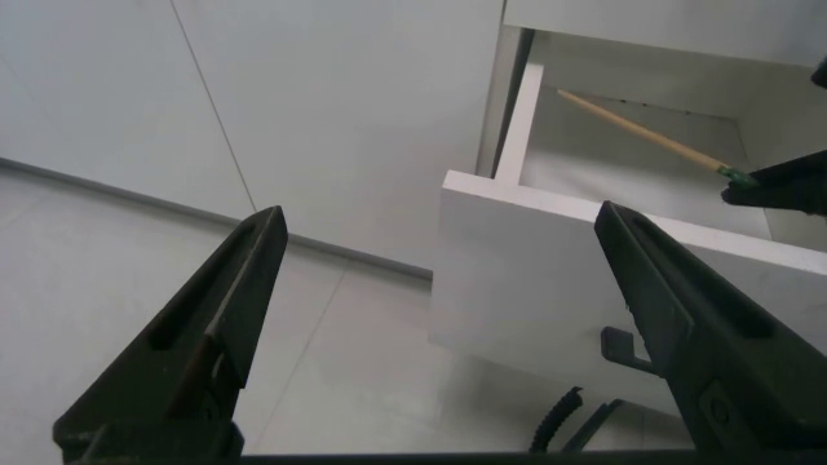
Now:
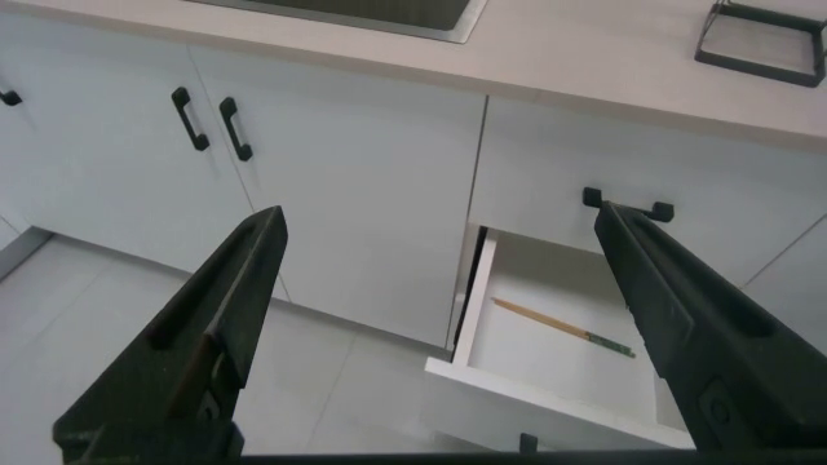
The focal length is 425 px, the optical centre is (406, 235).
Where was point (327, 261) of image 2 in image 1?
[300, 142]
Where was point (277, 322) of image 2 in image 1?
hidden
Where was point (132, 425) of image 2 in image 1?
on the gripper
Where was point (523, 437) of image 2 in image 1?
[608, 334]
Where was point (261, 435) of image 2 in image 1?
hidden
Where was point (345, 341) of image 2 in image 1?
[331, 279]
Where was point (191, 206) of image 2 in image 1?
[118, 67]
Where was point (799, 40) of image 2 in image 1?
out of view
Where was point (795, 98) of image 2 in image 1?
out of view
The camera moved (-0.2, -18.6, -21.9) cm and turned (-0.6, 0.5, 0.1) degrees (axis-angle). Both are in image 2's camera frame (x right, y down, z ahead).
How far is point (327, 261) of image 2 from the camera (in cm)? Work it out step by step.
Same point in image 1: (300, 142)
Lens distortion: small
Corrected for the turn = (300, 142) rotated by (0.6, -0.5, -0.1) degrees = (296, 137)
Parallax in y = 137 - 261 = -124 px
Pixels from centre = 137 - 235 = -98 px
Depth = (focal length * move down - pixels from centre * move ahead) / parallax = (425 * (-18.6) - (-98) * (-21.9)) / (-124) = (-7905 - 2146.2) / (-124) = -10051.2 / (-124) = 81.1 cm
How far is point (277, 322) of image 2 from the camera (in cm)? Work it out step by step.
Same point in image 1: hidden, so can't triangulate
Depth by eye ≈ 108.2 cm
